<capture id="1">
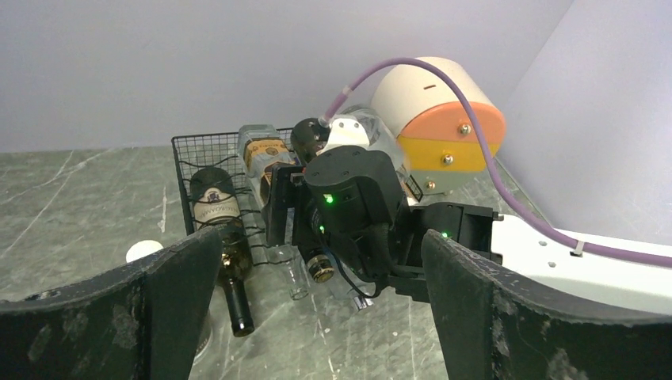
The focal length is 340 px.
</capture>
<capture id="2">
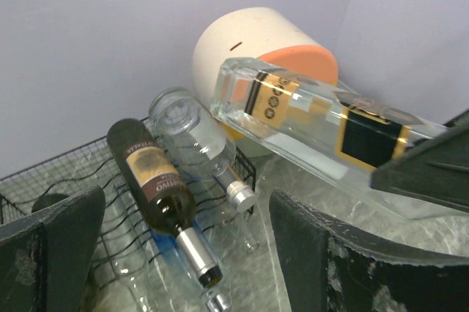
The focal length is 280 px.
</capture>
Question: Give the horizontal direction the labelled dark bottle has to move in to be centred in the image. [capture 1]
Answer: Right

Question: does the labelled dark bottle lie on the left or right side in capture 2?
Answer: Left

